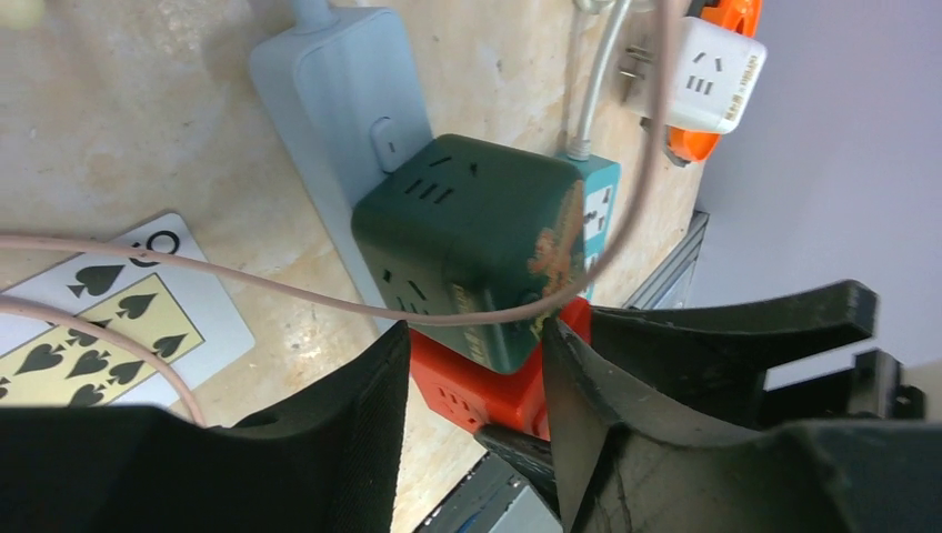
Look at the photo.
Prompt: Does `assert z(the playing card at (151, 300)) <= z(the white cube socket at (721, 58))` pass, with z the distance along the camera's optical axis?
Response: yes

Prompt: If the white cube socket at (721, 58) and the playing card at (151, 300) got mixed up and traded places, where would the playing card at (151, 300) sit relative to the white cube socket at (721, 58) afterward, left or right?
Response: right

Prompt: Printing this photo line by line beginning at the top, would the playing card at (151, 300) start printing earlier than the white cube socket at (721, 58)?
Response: no

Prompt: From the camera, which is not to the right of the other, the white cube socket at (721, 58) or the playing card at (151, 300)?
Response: the playing card

